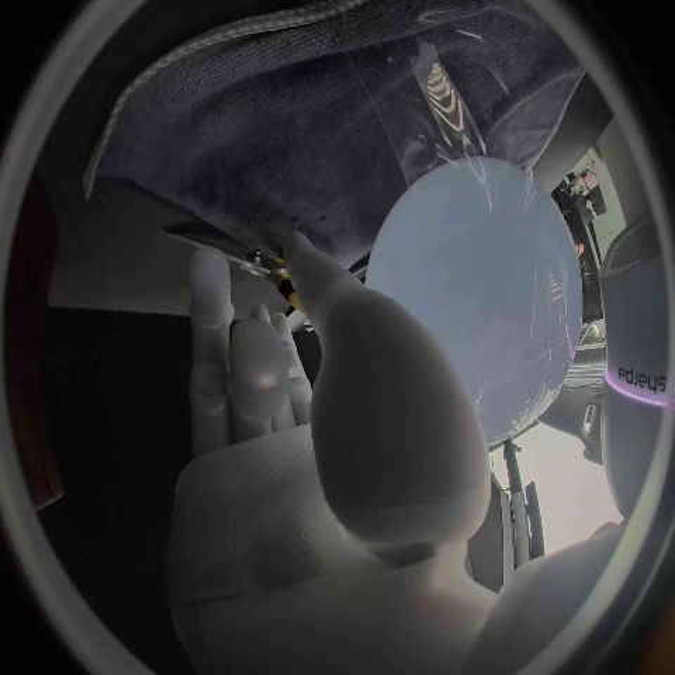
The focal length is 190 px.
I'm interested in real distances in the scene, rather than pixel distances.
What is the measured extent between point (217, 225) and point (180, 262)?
47 millimetres

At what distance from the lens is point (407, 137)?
9.2 centimetres

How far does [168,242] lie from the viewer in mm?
100

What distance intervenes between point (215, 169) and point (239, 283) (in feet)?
0.394

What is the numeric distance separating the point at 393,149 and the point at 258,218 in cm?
10.3

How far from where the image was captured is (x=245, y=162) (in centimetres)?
8.1

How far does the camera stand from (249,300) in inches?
9.07

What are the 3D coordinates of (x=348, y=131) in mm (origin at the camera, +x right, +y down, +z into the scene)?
(9, -95, 85)

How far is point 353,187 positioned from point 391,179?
3.2 centimetres

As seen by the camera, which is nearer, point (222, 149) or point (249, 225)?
point (222, 149)

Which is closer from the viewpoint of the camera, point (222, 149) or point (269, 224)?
point (222, 149)

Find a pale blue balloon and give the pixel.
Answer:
(473, 294)

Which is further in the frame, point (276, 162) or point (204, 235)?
point (204, 235)

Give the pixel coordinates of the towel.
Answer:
[280,114]

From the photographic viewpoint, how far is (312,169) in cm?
10.2

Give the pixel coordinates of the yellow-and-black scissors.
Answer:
[286,277]

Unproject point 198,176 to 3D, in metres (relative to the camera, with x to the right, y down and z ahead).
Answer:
(-0.073, -0.070, 0.074)

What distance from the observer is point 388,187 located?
134mm

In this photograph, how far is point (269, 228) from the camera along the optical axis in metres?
0.135

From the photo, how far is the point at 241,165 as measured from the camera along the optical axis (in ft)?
0.267
